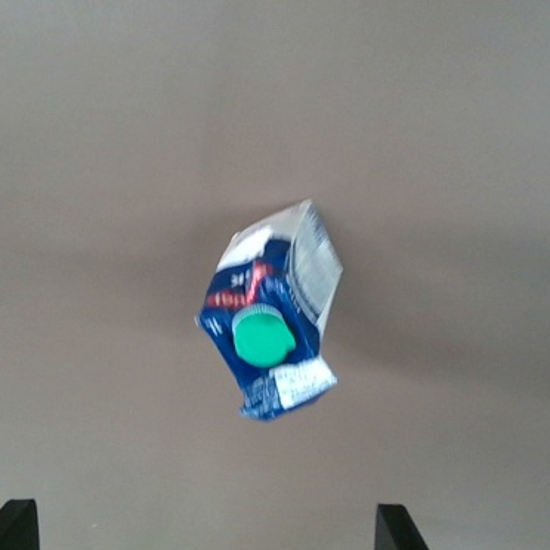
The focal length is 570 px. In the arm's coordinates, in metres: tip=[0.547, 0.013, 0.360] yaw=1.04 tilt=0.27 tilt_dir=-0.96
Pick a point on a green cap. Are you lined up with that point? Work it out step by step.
Green cap: pixel (265, 340)
Going straight down, the gripper lands at: (262, 311)
Offset right in the picture ~ 0.003 m
Offset up in the picture ~ -0.017 m
Picture right, in the arm's axes = (cos(yaw), sin(yaw)) = (cos(1.04), sin(1.04)) = (0.506, 0.862)
Picture up, in the arm's axes = (-sin(yaw), cos(yaw)) = (-0.862, 0.506)
Move = offset right * picture right + offset up * picture up = 0.003 * (0.506, 0.862) + (-0.017) * (-0.862, 0.506) = (0.016, -0.006) m
New position = tip + move = (0.547, 0.013) + (0.016, -0.006) = (0.563, 0.007) m
Length of the move = sqrt(0.016**2 + (-0.006)**2) = 0.017 m
Lined up (within 0.02 m)? 0.017 < 0.02, so yes
